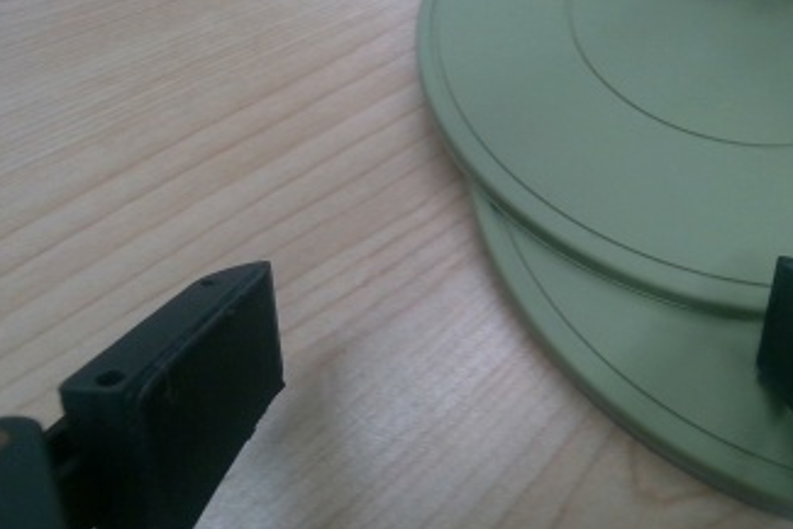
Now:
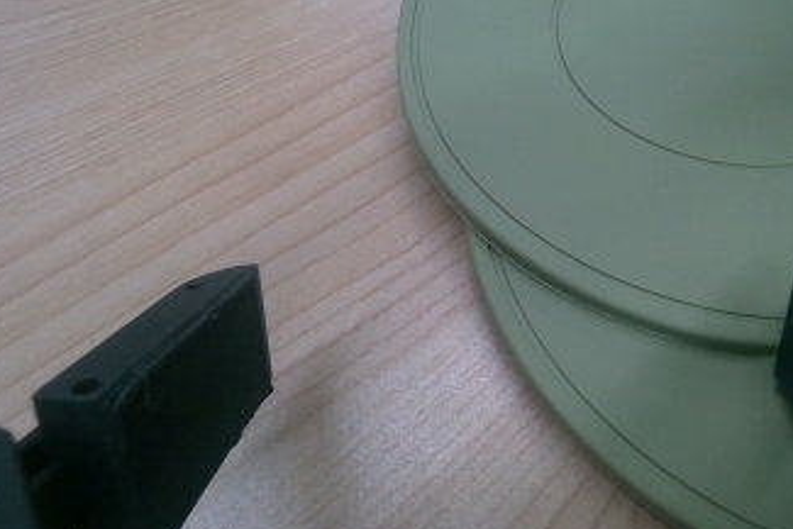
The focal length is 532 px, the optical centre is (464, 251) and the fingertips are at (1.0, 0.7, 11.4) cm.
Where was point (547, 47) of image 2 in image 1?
[562, 29]
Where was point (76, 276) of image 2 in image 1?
[92, 238]
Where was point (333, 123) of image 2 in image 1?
[339, 93]
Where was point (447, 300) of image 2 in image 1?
[452, 256]
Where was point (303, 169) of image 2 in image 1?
[311, 136]
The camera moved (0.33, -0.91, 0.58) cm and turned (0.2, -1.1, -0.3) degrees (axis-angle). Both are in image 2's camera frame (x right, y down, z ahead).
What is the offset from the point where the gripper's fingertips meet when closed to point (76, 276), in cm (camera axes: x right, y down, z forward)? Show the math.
Same point in image 1: (92, 238)
Lens distortion: small
With the camera's turn undone = (92, 238) rotated by (-0.2, 1.1, 0.3) degrees = (107, 238)
Shift in y = 238 − 276 = -38 px
Pixels from centre = 238 − 251 = -13 px
Depth = (focal length × move down − pixels from centre × move ahead) ÷ shift = (532 × (-0.91) − (-13) × 0.58) ÷ (-38) = (-484.12 − (-7.54)) ÷ (-38) = -476.58 ÷ (-38) = 12.5 cm
Right of the camera = (x − centre x) × depth ÷ focal length = (76 − 464) × 12.5 ÷ 532 = -9.1 cm
Down from the camera = (y − centre y) × depth ÷ focal length = (276 − 251) × 12.5 ÷ 532 = 0.6 cm
From the fingertips = (right, down, depth) − fingertips = (-9.1, 0.6, 12.5) − (1.0, 0.7, 11.4) = (-10.1, -0.1, 1.1) cm
Between the fingers? no
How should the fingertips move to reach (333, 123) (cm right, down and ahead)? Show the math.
Same point in image 1: (339, 93)
Lens distortion: small
With the camera's turn undone = (339, 93) rotated by (-0.2, 1.1, 0.3) degrees = (351, 95)
Shift in y = 95 − 123 = -28 px
Pixels from centre = 95 − 251 = -156 px
Depth = (focal length × move down − pixels from centre × move ahead) ÷ shift = (532 × (-0.91) − (-156) × 0.58) ÷ (-28) = (-484.12 − (-90.48)) ÷ (-28) = -393.64 ÷ (-28) = 14.1 cm
Right of the camera = (x − centre x) × depth ÷ focal length = (333 − 464) × 14.1 ÷ 532 = -3.5 cm
Down from the camera = (y − centre y) × depth ÷ focal length = (123 − 251) × 14.1 ÷ 532 = -3.4 cm
From the fingertips = (right, down, depth) − fingertips = (-3.5, -3.4, 14.1) − (1.0, 0.7, 11.4) = (-4.5, -4.1, 2.7) cm
Between the fingers? no
